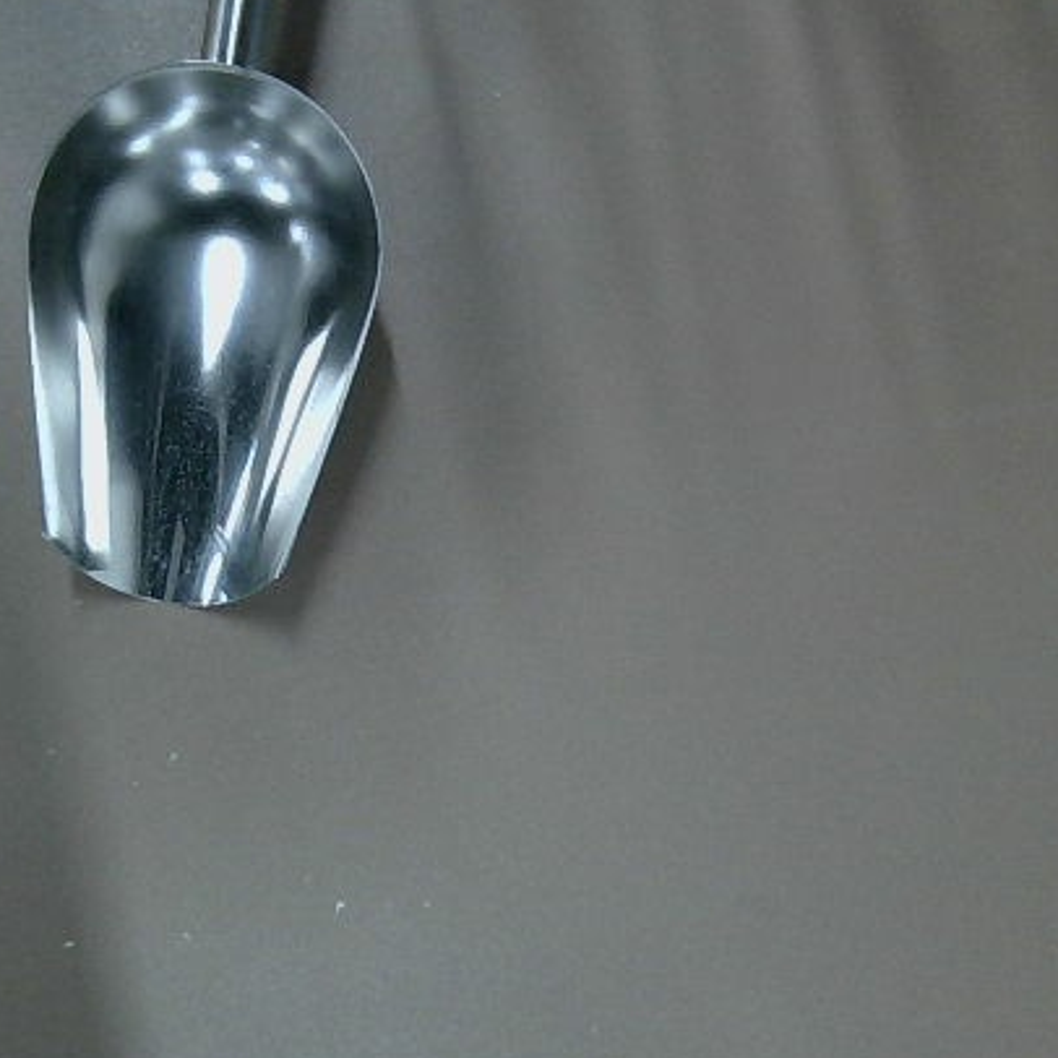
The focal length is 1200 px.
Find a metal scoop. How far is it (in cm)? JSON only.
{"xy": [204, 241], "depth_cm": 34.4}
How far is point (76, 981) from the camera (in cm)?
36.0
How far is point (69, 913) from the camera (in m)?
0.361
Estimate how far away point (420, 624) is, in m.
0.374
